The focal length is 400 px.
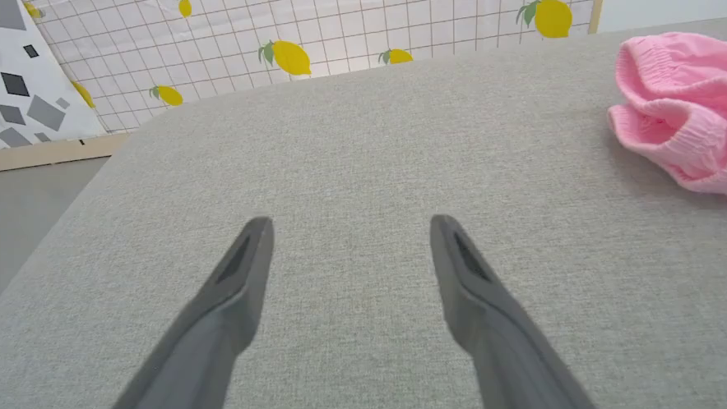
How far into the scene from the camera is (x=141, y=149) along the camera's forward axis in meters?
0.410

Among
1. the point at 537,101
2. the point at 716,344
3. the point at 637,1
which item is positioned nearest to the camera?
the point at 716,344

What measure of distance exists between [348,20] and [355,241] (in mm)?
767

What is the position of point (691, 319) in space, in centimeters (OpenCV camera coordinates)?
(15.0, 5.3, 19.0)

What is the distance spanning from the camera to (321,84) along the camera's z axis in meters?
0.442

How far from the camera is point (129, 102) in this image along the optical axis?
100.9 cm

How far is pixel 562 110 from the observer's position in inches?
12.36

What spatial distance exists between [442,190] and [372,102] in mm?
146

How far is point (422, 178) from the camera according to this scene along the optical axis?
0.281 metres

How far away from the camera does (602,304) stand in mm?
202

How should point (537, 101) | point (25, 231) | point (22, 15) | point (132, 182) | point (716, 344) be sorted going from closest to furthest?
point (716, 344) → point (537, 101) → point (132, 182) → point (22, 15) → point (25, 231)

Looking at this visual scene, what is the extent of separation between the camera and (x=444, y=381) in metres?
0.189

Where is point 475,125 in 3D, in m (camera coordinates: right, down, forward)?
(0.086, -0.062, 0.317)

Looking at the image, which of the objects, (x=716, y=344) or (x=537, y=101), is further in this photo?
(x=537, y=101)

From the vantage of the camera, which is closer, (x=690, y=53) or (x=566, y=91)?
(x=690, y=53)

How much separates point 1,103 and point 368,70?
1.136 m

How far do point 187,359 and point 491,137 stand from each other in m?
0.277

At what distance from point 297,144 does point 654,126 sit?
248 mm

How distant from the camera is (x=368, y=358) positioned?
201 millimetres

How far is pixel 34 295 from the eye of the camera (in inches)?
10.88

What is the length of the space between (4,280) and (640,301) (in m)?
1.130

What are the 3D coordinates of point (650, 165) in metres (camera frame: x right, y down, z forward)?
(0.177, -0.024, 0.257)

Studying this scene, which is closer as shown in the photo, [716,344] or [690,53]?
[716,344]
